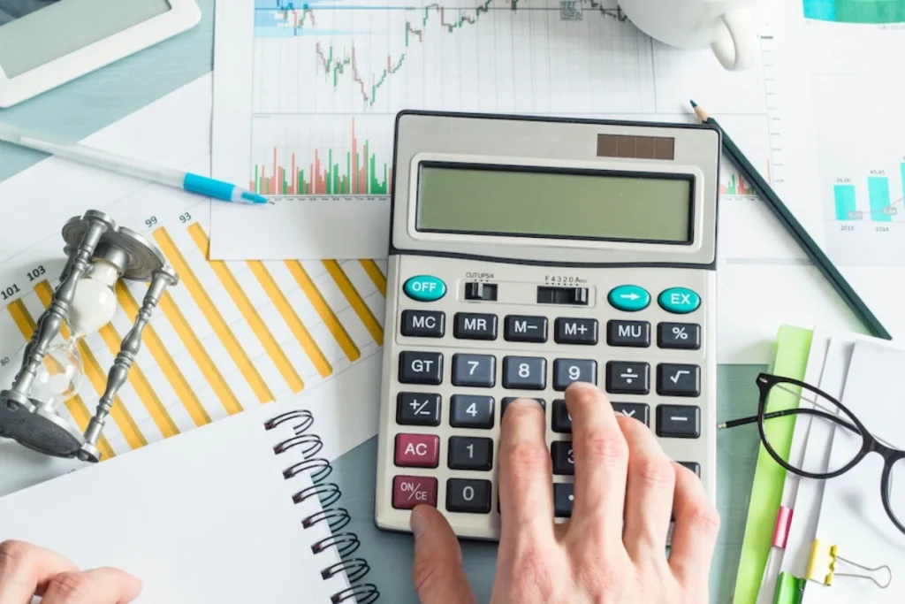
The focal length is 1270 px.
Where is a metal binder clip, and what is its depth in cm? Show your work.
Pixel: (832, 561)
Edges: (808, 559), (892, 578)
Size in the image = sqrt((892 - 808)**2 + (578 - 559)**2) = 86 px
Actual size ~ 3.9 cm
Distance from the camera = focal length * actual size / size in the image = 1270 * 3.9 / 86 = 57.6 cm
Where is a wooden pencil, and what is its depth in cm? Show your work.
Pixel: (796, 229)
Edges: (693, 103), (885, 338)
Size in the image = sqrt((885 - 693)**2 + (338 - 103)**2) = 303 px
Actual size ~ 15.1 cm
Distance from the camera = focal length * actual size / size in the image = 1270 * 15.1 / 303 = 63.3 cm
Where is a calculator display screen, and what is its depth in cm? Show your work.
Pixel: (555, 202)
Edges: (419, 194), (690, 209)
Size in the image = sqrt((690 - 419)**2 + (209 - 194)**2) = 271 px
Actual size ~ 12.8 cm
Distance from the camera = focal length * actual size / size in the image = 1270 * 12.8 / 271 = 60.0 cm
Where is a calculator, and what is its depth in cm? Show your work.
Pixel: (541, 299)
Edges: (404, 531), (642, 125)
Size in the image = sqrt((642 - 404)**2 + (531 - 125)**2) = 471 px
Actual size ~ 21.8 cm
Distance from the camera = focal length * actual size / size in the image = 1270 * 21.8 / 471 = 58.8 cm
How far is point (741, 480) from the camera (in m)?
0.597
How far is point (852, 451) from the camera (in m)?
0.589
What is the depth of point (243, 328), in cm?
61.5
